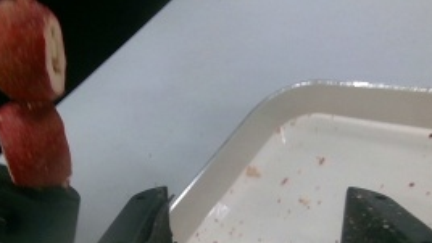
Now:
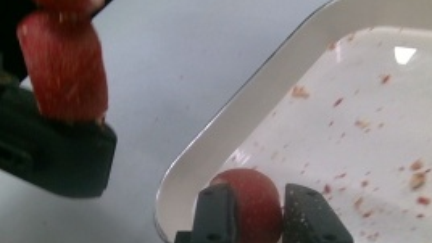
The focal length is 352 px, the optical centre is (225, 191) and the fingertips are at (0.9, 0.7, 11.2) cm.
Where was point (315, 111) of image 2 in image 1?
[265, 190]
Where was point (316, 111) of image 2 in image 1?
[266, 190]
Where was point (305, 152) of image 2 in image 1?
[258, 227]
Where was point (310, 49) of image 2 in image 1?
[260, 132]
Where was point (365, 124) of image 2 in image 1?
[306, 202]
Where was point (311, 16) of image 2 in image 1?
[258, 107]
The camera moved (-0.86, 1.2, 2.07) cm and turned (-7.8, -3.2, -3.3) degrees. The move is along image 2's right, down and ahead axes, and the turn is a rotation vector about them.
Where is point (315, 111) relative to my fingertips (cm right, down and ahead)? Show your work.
In image 1: (265, 190)
Lens distortion: small
Corrected for the turn = (265, 190) rotated by (7.8, 3.2, 3.3) degrees = (287, 145)
Disparity in y = 145 - 111 = 34 px
Pixels from centre = 145 - 191 = -46 px
Depth = (focal length · move down - pixels from centre · move ahead) / disparity = (352 · 1.2 - (-46) · 2.07) / 34 = (422.4 - (-95.22)) / 34 = 517.62 / 34 = 15.2 cm
Right of the camera = (x - centre x) · depth / focal length = (315 - 225) · 15.2 / 352 = 3.9 cm
Down from the camera = (y - centre y) · depth / focal length = (111 - 191) · 15.2 / 352 = -3.5 cm
From the fingertips = (right, down, depth) - fingertips = (3.9, -3.5, 15.2) - (0.9, 0.7, 11.2) = (3.0, -4.2, 4.0) cm
Between the fingers? no
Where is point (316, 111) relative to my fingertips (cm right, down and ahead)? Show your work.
In image 1: (266, 190)
Lens distortion: small
Corrected for the turn = (266, 190) rotated by (7.8, 3.2, 3.3) degrees = (288, 145)
Disparity in y = 145 - 111 = 34 px
Pixels from centre = 145 - 191 = -46 px
Depth = (focal length · move down - pixels from centre · move ahead) / disparity = (352 · 1.2 - (-46) · 2.07) / 34 = (422.4 - (-95.22)) / 34 = 517.62 / 34 = 15.2 cm
Right of the camera = (x - centre x) · depth / focal length = (316 - 225) · 15.2 / 352 = 3.9 cm
Down from the camera = (y - centre y) · depth / focal length = (111 - 191) · 15.2 / 352 = -3.5 cm
From the fingertips = (right, down, depth) - fingertips = (3.9, -3.5, 15.2) - (0.9, 0.7, 11.2) = (3.0, -4.2, 4.0) cm
Between the fingers? no
